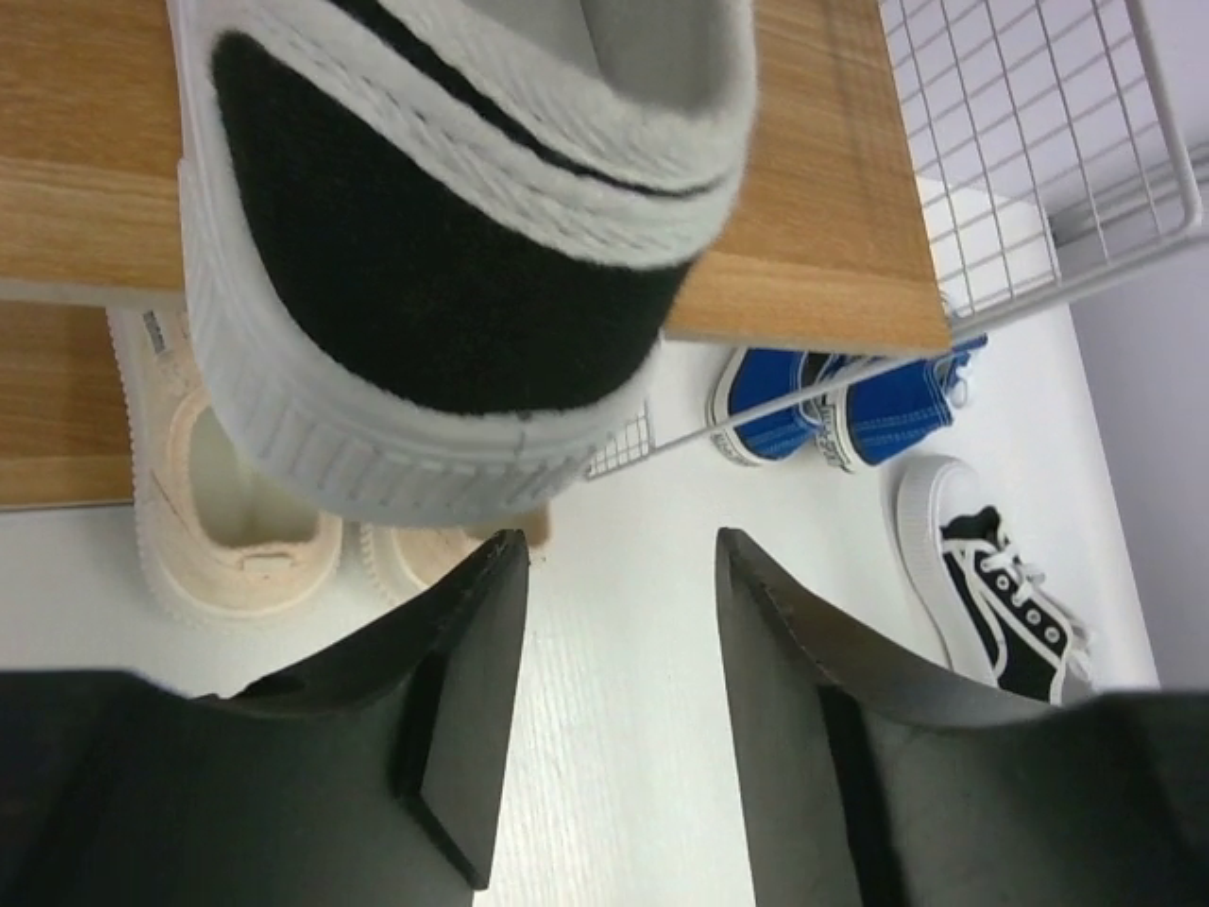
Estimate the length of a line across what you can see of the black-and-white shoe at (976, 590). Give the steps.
Actual size ≈ 7.8 cm
Edge pixels: (933, 621), (1021, 559)
Size in pixels = √((1021 - 933)² + (621 - 559)²) = 108 px
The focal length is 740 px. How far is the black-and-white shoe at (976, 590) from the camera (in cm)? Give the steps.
Distance = focal length · actual size / size in pixels = 740 · 7.8 / 108 = 53.4 cm
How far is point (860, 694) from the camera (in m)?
0.07
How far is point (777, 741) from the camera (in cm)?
9.1
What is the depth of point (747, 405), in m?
0.47
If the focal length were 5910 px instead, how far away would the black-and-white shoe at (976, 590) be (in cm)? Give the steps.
Distance = focal length · actual size / size in pixels = 5910 · 7.8 / 108 = 426.8 cm
